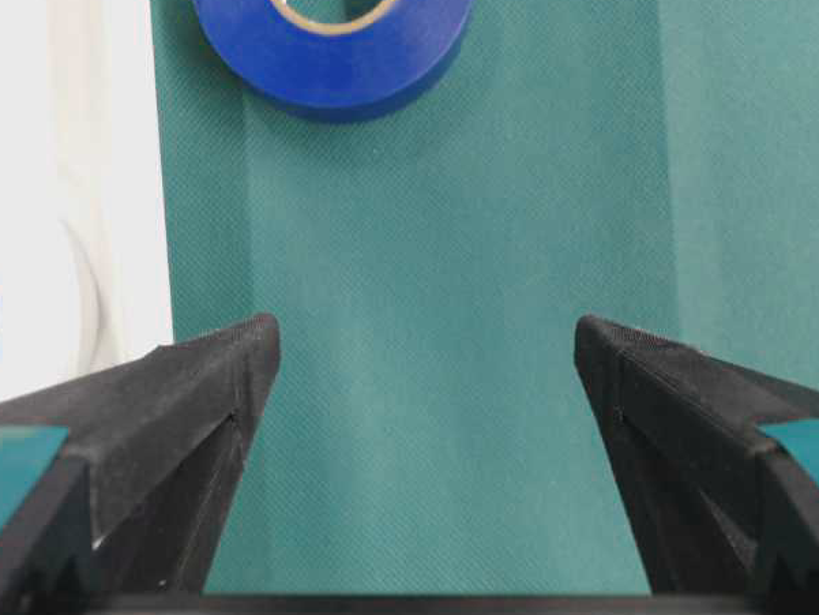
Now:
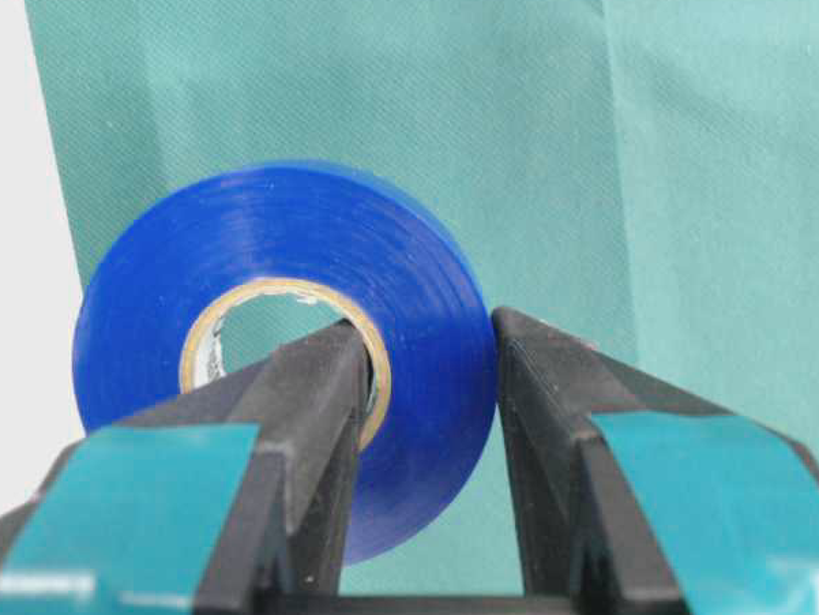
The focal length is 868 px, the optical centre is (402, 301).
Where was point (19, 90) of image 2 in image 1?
out of view
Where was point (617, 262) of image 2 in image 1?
[650, 36]
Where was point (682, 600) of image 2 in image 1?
on the gripper
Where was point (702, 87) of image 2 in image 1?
out of view
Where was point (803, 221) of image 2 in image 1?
out of view
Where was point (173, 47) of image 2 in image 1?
out of view
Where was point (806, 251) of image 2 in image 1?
out of view
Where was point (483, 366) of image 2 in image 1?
moved
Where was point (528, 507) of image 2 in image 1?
on the gripper
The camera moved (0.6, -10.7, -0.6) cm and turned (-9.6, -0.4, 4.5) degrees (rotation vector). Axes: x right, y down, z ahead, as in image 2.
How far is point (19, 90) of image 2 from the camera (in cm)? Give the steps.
Same point in image 1: out of view, so can't triangulate
Depth ≈ 22.5 cm
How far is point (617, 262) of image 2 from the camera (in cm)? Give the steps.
Same point in image 1: (650, 36)
Lens distortion: small
With the camera's turn undone = (650, 36) rotated by (9.6, 0.4, -4.5) degrees = (645, -155)
Parallax in y = -155 - 262 = -417 px
Pixels from centre = -155 - 301 = -456 px
Depth = (focal length · move down - pixels from centre · move ahead) / parallax = (868 · (-10.7) - (-456) · (-0.6)) / (-417) = (-9287.6 - 273.6) / (-417) = -9561.2 / (-417) = 22.9 cm
